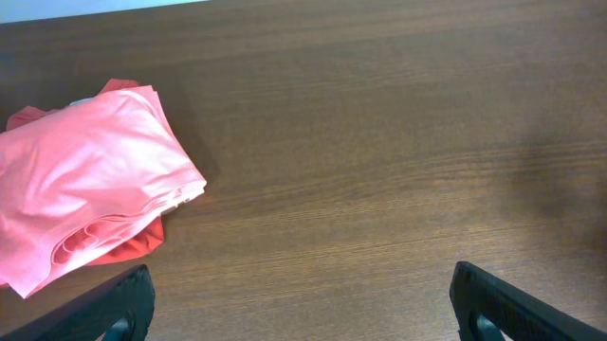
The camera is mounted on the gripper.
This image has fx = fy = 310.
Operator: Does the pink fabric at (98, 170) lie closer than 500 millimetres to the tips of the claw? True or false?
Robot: true
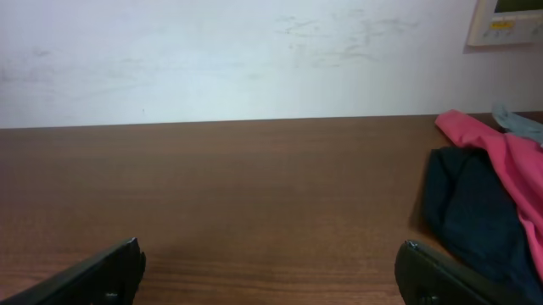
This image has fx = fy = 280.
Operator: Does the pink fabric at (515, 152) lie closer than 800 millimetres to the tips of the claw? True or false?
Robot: true
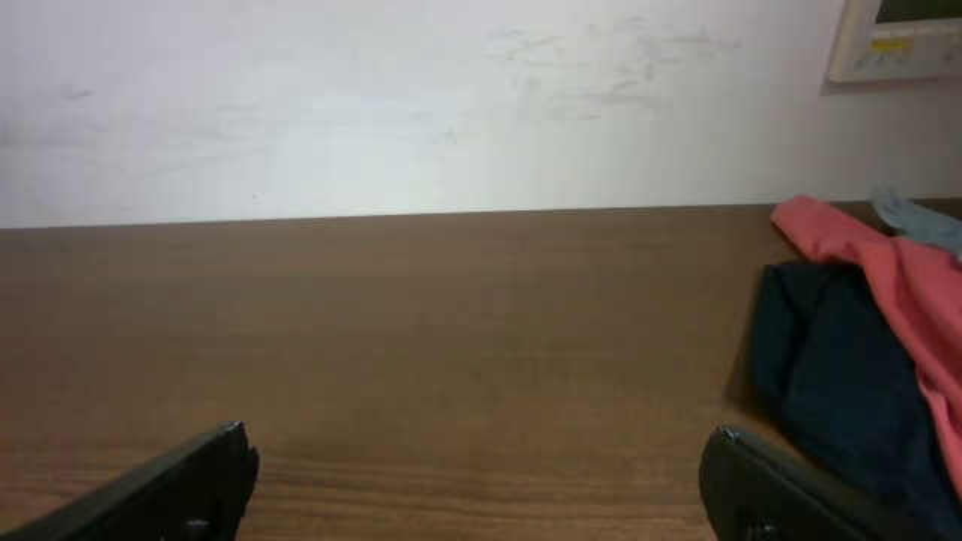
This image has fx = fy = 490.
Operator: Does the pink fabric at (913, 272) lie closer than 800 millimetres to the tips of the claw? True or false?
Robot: true
